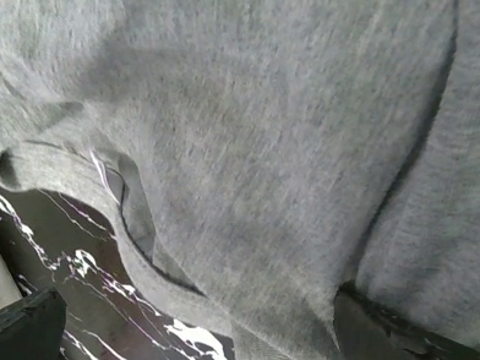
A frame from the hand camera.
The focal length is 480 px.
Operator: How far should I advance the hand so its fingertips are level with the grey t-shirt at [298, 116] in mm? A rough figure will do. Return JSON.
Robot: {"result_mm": 18}
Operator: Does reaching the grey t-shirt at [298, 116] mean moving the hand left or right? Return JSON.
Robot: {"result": "right"}
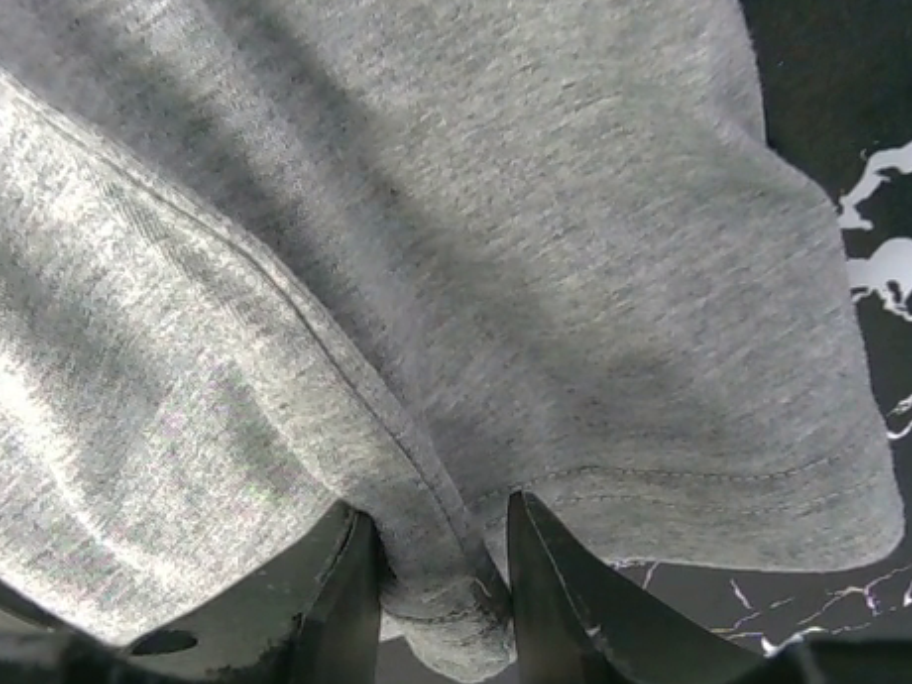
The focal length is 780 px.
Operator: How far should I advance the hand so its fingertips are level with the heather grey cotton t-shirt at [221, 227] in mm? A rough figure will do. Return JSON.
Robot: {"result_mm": 16}
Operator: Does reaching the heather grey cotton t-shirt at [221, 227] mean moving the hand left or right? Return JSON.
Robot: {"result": "left"}
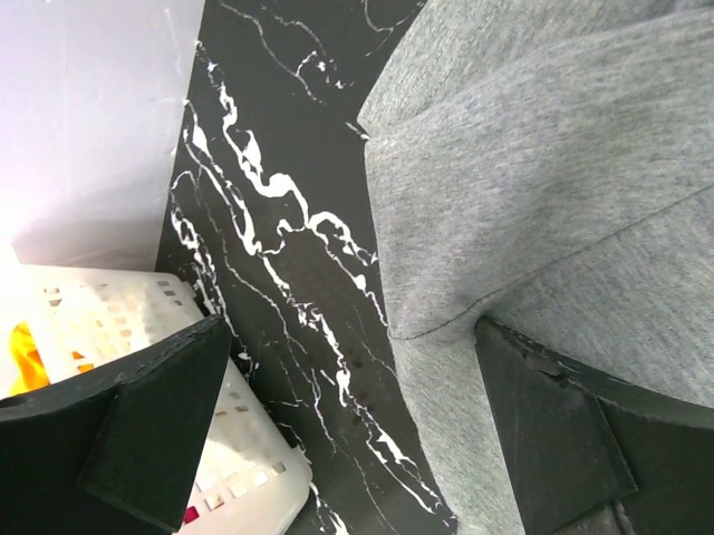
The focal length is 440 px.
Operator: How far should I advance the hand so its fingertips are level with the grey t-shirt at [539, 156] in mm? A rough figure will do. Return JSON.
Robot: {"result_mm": 8}
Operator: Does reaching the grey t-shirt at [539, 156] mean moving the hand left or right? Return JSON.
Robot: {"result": "right"}
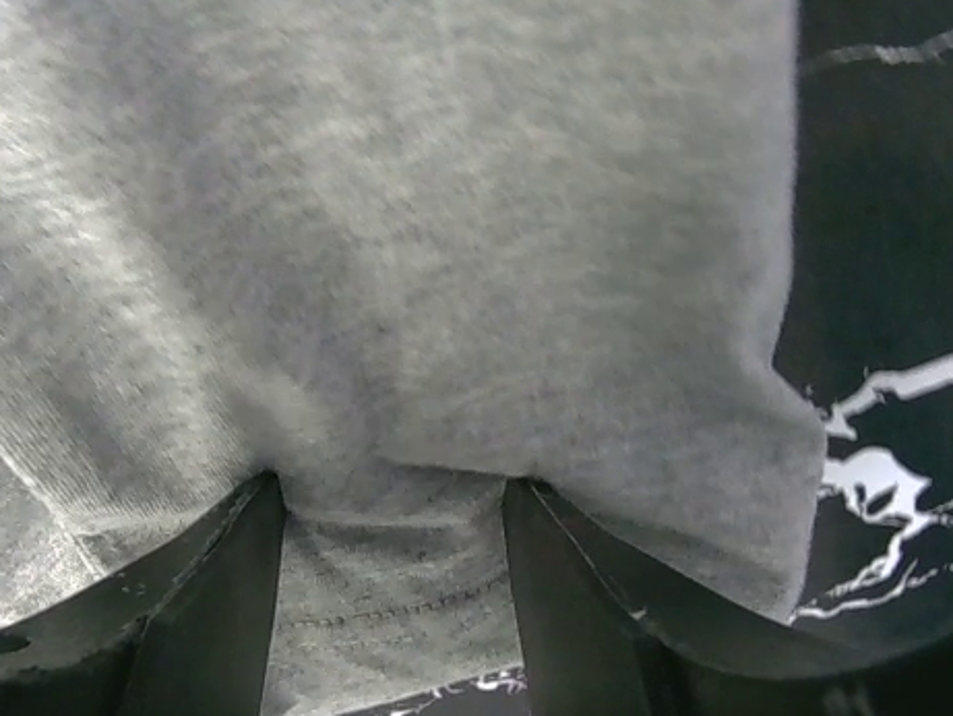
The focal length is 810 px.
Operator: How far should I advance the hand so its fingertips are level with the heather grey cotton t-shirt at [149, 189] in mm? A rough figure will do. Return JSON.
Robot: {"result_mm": 9}
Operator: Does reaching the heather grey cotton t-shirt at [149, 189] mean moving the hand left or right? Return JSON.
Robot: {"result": "left"}
